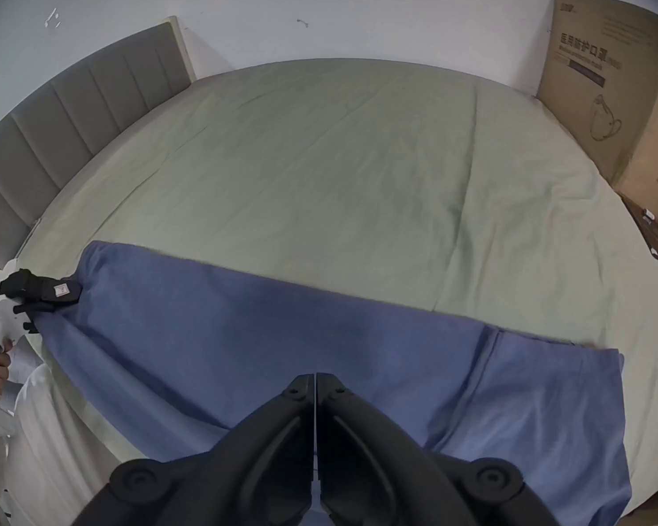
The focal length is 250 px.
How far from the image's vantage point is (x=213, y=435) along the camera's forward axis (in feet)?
0.487

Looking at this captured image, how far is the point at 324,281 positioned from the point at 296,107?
51.6cm

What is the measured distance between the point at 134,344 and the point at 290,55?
1113 millimetres

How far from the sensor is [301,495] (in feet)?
0.228

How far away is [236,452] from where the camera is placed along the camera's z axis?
0.050 metres

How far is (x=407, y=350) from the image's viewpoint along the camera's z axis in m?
0.179

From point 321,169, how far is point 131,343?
0.331m

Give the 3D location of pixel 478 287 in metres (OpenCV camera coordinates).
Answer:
(0.139, 0.021, 0.207)

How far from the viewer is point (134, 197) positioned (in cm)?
39.1

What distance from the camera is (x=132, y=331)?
0.206 meters

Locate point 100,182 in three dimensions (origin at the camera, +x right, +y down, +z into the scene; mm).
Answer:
(-676, -252, 517)

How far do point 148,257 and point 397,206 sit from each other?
1.042ft

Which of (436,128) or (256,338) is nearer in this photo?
(256,338)

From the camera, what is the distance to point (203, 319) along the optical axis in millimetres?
212

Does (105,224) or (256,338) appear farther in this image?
(105,224)

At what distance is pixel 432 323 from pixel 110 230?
0.504m

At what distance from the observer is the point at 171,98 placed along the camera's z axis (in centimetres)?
75.8

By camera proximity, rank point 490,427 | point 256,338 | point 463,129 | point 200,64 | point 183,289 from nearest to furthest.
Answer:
point 490,427 → point 256,338 → point 183,289 → point 463,129 → point 200,64

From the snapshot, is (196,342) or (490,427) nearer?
(490,427)

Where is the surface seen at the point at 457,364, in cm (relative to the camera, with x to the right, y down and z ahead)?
(10.0, 7.7, 16.7)

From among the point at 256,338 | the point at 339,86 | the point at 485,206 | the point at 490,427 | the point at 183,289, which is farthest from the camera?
the point at 339,86

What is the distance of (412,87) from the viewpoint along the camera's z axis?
21.23 inches

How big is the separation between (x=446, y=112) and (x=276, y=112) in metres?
0.400
